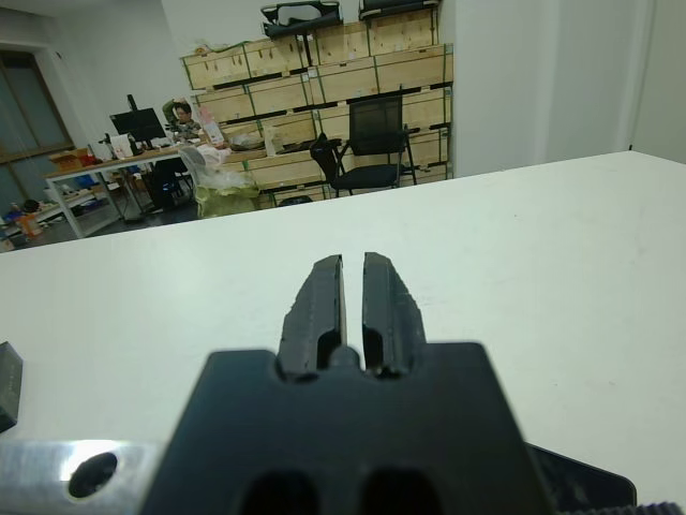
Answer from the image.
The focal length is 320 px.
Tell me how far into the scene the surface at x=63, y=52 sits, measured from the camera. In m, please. 3.82
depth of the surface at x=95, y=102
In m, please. 4.05
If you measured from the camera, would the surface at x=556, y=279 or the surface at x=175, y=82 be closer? surface at x=556, y=279
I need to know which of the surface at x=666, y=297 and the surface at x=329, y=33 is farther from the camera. surface at x=329, y=33
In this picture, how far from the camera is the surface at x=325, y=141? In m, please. 2.46
